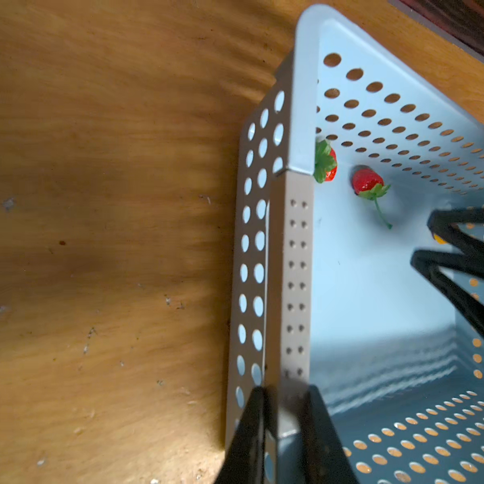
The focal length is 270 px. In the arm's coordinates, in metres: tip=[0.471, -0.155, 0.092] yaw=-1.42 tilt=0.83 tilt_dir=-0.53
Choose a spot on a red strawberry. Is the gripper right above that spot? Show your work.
Red strawberry: pixel (325, 165)
Spot straight below the gripper: (274, 395)
Offset right in the image: about 0.069 m
Offset up in the image: about 0.110 m
Image right, in the arm's axes = (cos(yaw), sin(yaw)) = (cos(-1.42), sin(-1.42)) = (0.150, -0.989)
Image up, in the arm's axes = (-sin(yaw), cos(yaw)) = (0.989, 0.150)
Move = offset right * image right + offset up * image up = 0.069 * (0.150, -0.989) + 0.110 * (0.989, 0.150) = (0.119, -0.052) m
Goal = tip + move = (0.471, -0.155) + (0.119, -0.052) = (0.590, -0.207) m
Distance to move = sqrt(0.119^2 + (-0.052)^2) = 0.130 m
Lined up (within 0.02 m)? 0.130 >= 0.02, so no
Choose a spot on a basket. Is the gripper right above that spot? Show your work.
Basket: pixel (441, 412)
Spot straight below the gripper: (274, 395)
Offset right in the image: about 0.186 m
Offset up in the image: about -0.061 m
Image right, in the arm's axes = (cos(yaw), sin(yaw)) = (cos(-1.42), sin(-1.42)) = (0.150, -0.989)
Image up, in the arm's axes = (-sin(yaw), cos(yaw)) = (0.989, 0.150)
Move = offset right * image right + offset up * image up = 0.186 * (0.150, -0.989) + (-0.061) * (0.989, 0.150) = (-0.032, -0.193) m
Goal = tip + move = (0.471, -0.155) + (-0.032, -0.193) = (0.439, -0.348) m
Distance to move = sqrt((-0.032)^2 + (-0.193)^2) = 0.196 m
Lined up (within 0.02 m)? 0.196 >= 0.02, so no
